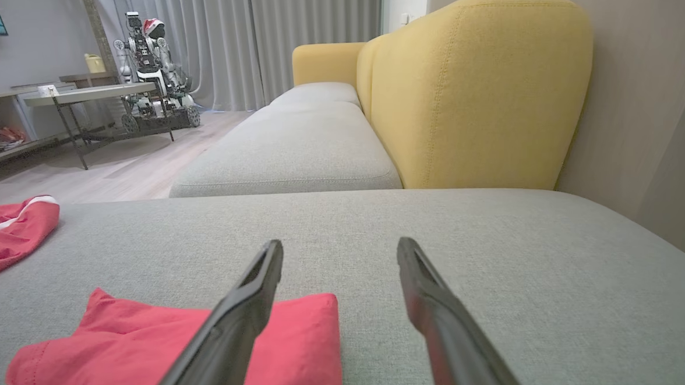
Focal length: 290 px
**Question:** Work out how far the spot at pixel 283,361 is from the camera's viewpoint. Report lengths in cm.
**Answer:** 15.8 centimeters

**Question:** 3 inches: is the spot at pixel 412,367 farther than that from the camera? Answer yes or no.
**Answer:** yes

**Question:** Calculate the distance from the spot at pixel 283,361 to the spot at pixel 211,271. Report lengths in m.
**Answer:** 0.162 meters

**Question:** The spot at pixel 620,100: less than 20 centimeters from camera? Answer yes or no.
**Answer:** no

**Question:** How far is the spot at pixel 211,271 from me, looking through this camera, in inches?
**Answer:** 11.2 inches

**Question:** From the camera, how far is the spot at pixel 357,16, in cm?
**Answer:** 335.8 centimeters

